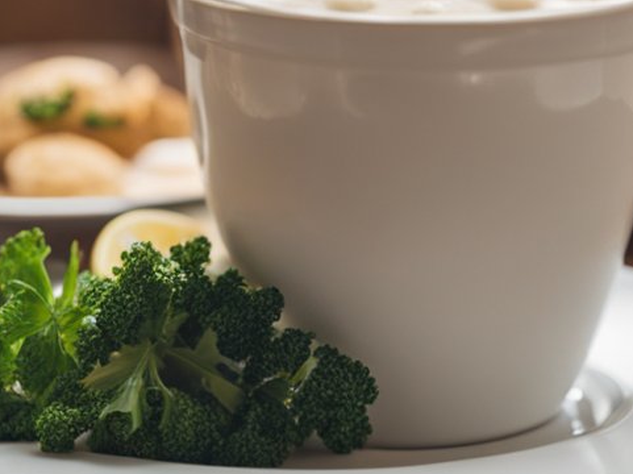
Query: What's the depth of the white ceramic soup cup at column 432, row 181 in this frame (millimeters)? Leave out the unit.
Result: 553
Query: how far the white ceramic soup cup at column 432, row 181 from the lemon slice at column 141, row 232
(in millimeters) Leave out the unit.
Result: 105
